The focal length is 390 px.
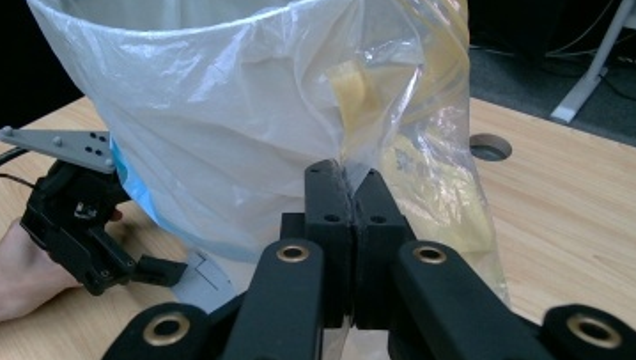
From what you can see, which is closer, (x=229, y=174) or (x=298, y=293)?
(x=298, y=293)

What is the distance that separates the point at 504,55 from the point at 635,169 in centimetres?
159.9

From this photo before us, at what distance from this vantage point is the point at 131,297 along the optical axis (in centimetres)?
33.7

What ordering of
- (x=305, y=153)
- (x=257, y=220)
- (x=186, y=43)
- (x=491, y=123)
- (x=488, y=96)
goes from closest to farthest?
(x=186, y=43)
(x=305, y=153)
(x=257, y=220)
(x=491, y=123)
(x=488, y=96)

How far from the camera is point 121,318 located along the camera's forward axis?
32.3 cm

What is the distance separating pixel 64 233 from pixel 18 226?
67mm

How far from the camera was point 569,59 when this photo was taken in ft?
5.57

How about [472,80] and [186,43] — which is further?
[472,80]

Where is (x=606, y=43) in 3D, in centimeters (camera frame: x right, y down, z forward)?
(106.8, -50.5, 144.4)

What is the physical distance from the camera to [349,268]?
8.4cm

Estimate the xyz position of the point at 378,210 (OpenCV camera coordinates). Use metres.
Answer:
(0.013, 0.007, 0.087)

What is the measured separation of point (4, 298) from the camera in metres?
0.29

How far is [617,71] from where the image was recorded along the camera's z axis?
1632 mm

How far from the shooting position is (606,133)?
1.36 m

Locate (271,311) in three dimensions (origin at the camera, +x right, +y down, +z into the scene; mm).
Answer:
(-7, 20, 58)

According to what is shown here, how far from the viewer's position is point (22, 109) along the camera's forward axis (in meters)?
0.90

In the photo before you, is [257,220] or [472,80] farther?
[472,80]

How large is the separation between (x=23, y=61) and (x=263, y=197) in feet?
3.19

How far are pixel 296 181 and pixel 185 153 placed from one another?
0.186 feet

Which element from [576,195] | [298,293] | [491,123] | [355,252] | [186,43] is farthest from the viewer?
[491,123]

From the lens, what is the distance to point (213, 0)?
0.31 m

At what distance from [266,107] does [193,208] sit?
82 mm

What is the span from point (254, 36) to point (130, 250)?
0.31 metres
